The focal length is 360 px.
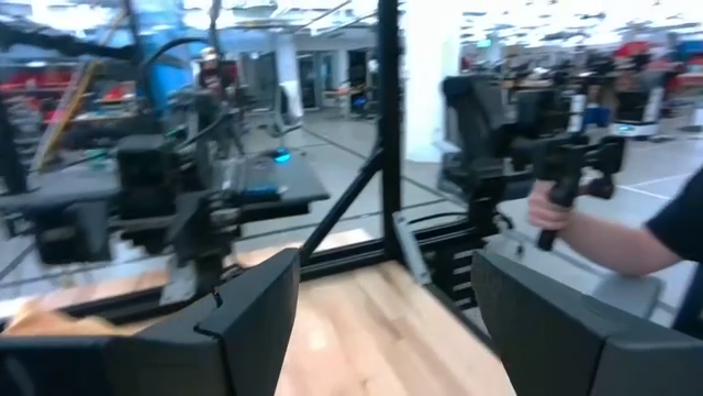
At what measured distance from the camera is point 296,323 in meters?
0.58

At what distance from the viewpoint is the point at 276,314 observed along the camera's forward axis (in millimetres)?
83

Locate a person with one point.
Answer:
[615,224]

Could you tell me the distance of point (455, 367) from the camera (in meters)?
0.49

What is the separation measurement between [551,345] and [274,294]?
59 millimetres

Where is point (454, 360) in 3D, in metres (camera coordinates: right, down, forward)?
(0.142, 0.226, 0.503)

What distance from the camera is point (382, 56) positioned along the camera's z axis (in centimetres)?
63.3

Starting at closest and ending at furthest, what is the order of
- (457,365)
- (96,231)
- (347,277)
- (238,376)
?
(238,376) → (96,231) → (457,365) → (347,277)

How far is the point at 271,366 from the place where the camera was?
8.2 cm

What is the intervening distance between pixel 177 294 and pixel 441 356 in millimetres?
481

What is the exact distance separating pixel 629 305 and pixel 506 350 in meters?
0.68

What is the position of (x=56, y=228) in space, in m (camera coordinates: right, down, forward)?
(-0.280, 0.025, 0.330)

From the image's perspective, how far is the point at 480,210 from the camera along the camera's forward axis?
86.1 cm

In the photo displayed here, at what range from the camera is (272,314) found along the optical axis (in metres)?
0.08

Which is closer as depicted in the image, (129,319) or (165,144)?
(165,144)

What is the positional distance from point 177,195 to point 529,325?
39.4cm

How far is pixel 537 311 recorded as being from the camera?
0.243 ft

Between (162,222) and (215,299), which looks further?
(162,222)
